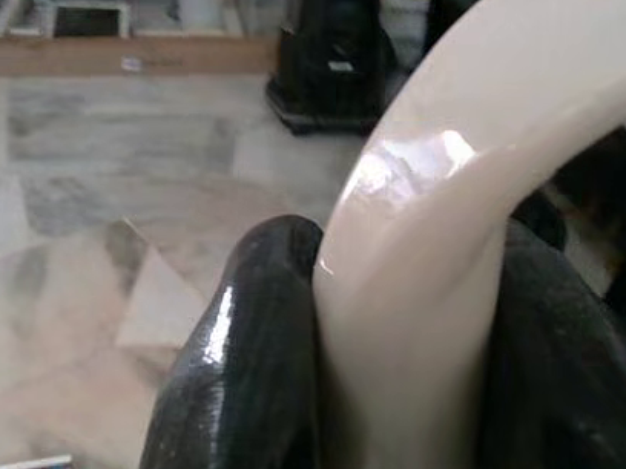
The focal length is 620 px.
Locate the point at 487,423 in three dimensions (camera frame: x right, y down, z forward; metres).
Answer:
(0.019, 0.020, 0.068)

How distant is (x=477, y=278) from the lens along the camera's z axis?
6.2cm

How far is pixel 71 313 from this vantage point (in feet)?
3.45

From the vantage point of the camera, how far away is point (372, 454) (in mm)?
72

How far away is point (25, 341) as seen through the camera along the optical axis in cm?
99.6

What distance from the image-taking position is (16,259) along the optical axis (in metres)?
1.15

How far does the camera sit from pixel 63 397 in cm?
92.1

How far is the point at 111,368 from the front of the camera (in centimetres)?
97.0

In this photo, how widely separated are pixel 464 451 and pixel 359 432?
13 millimetres

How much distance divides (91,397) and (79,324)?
0.16 m

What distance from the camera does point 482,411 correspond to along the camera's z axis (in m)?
0.07

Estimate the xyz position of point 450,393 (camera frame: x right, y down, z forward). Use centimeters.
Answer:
(1.5, 1.7, 6.8)

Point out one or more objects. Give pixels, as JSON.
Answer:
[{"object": "beige dustpan handle", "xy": [457, 229]}]

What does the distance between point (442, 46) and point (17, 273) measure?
3.908ft
